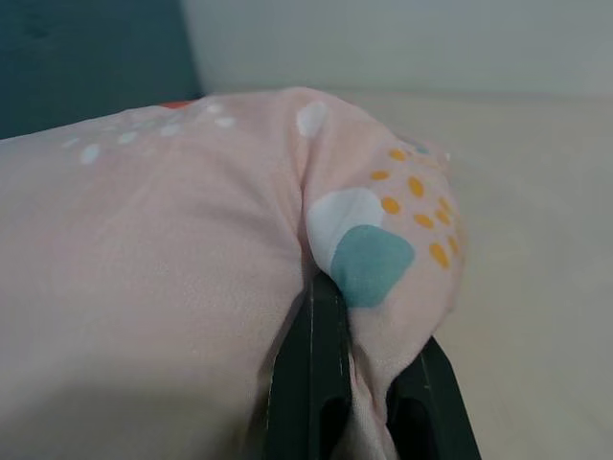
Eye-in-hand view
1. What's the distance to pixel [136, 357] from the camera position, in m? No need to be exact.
Looks like 0.08 m.
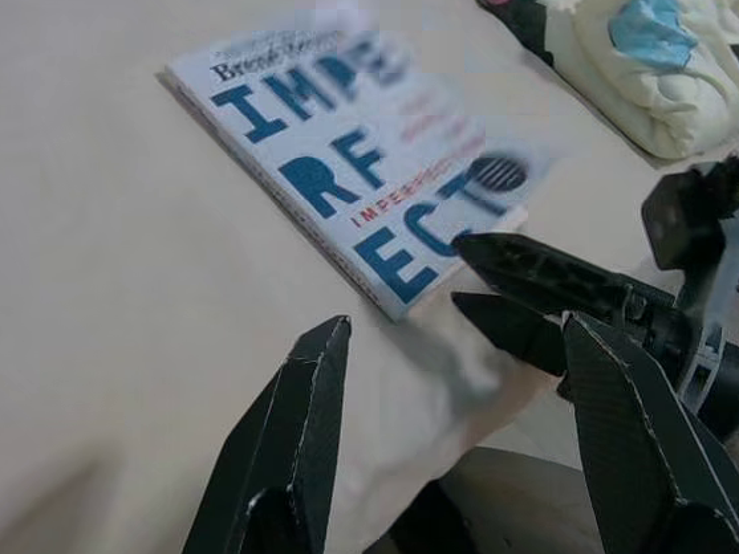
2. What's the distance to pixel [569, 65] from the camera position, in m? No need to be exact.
Looks like 0.58 m.
